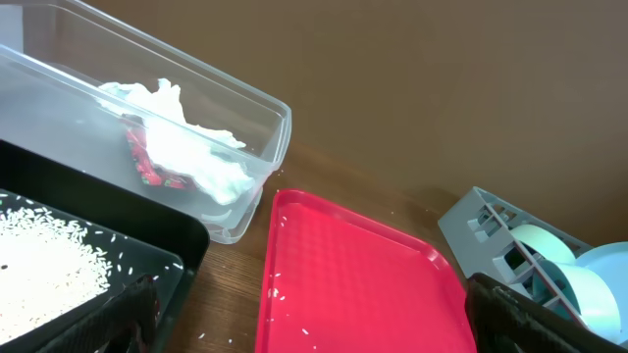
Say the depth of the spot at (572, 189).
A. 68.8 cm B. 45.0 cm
A.
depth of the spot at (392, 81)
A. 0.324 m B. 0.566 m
B.
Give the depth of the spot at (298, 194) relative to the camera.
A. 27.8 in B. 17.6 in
B.
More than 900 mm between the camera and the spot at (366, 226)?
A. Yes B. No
B.
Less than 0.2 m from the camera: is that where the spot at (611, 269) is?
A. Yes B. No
B.
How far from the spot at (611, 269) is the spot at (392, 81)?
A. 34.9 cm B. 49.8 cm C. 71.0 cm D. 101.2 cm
B.
